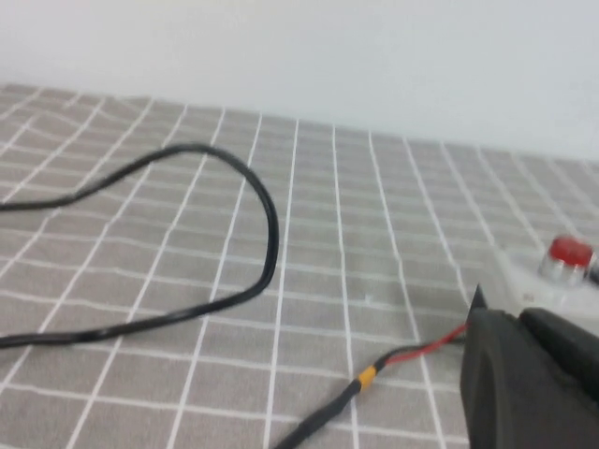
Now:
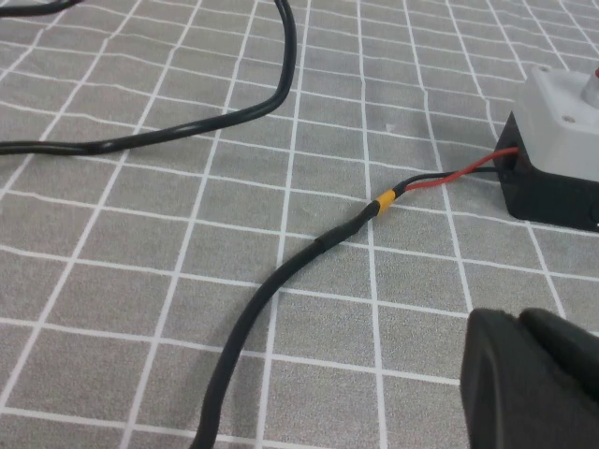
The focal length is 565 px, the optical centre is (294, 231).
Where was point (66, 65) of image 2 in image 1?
[69, 251]
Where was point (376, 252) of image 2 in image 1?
[360, 433]
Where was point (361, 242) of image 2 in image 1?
[345, 423]
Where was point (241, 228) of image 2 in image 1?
[228, 413]
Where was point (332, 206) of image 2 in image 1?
[316, 384]
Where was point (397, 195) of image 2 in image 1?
[377, 371]
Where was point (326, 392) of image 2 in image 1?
out of view
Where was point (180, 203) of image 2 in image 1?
[170, 389]
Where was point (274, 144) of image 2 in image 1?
[261, 319]
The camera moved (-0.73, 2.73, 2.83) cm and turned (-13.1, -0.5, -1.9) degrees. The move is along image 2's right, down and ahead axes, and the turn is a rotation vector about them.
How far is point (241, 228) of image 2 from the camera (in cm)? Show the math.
Same point in image 1: (228, 413)
Lens distortion: small
Without the rotation = (228, 413) rotated by (13.1, 0.5, 1.9) degrees = (232, 276)
Shift in y = 276 - 228 = 48 px
Pixels from centre = 276 - 231 = 45 px
Depth = (focal length × move down - pixels from centre × move ahead) / shift = (565 × 2.73 - 45 × 2.83) / 48 = (1542.45 - 127.35) / 48 = 1415.1 / 48 = 29.5 cm
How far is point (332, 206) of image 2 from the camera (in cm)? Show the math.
Same point in image 1: (316, 384)
Lens distortion: small
Without the rotation = (316, 384) rotated by (13.1, 0.5, 1.9) degrees = (317, 252)
Shift in y = 252 - 206 = 46 px
Pixels from centre = 252 - 231 = 21 px
Depth = (focal length × move down - pixels from centre × move ahead) / shift = (565 × 2.73 - 21 × 2.83) / 46 = (1542.45 - 59.43) / 46 = 1483.02 / 46 = 32.2 cm
